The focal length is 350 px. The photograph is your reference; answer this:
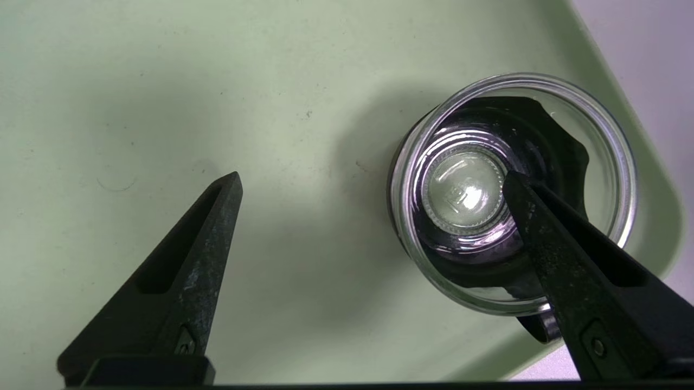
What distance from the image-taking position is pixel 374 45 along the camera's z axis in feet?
0.510

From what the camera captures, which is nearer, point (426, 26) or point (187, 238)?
point (187, 238)

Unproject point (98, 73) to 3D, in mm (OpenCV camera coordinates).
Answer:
(-109, -53, 154)

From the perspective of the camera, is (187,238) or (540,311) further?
(540,311)

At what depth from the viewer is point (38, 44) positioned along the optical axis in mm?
153

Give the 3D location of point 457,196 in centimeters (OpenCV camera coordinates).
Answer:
(4.9, 0.2, 15.1)

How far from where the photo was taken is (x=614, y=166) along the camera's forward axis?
12.0 centimetres

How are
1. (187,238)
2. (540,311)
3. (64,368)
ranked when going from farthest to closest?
(540,311) > (187,238) > (64,368)

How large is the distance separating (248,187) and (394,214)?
7.1 centimetres

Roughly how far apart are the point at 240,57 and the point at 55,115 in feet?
0.288

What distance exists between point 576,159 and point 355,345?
0.123 meters

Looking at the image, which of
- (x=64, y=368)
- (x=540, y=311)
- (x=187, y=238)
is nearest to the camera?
(x=64, y=368)

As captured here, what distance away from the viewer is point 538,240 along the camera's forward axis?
10.0 cm

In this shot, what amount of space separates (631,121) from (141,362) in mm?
203

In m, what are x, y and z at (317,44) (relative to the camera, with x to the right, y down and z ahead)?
(-0.012, -0.066, 0.155)

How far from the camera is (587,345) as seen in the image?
0.079 metres

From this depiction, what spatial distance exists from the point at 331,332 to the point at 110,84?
0.496 feet

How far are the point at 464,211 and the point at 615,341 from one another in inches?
3.31

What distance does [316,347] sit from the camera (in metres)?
0.165

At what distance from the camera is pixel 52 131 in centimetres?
15.6

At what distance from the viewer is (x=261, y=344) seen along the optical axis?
0.165 m

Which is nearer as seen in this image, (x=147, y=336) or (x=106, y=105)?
(x=147, y=336)

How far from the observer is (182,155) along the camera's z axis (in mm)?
158
